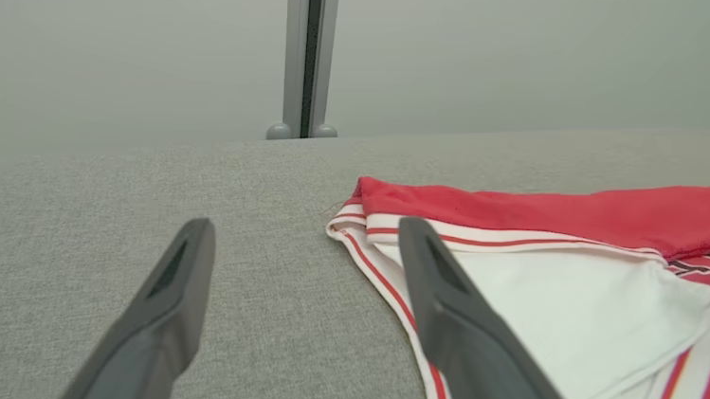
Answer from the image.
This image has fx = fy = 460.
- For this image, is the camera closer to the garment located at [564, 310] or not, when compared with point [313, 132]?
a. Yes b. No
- a.
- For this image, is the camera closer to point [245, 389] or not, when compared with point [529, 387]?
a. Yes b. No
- b.
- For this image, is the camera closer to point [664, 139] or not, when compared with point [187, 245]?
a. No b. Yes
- a.
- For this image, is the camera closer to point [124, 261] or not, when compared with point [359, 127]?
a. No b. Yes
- b.
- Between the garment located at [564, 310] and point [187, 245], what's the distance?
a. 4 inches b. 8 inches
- b.
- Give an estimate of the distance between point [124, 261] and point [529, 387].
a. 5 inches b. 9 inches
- b.
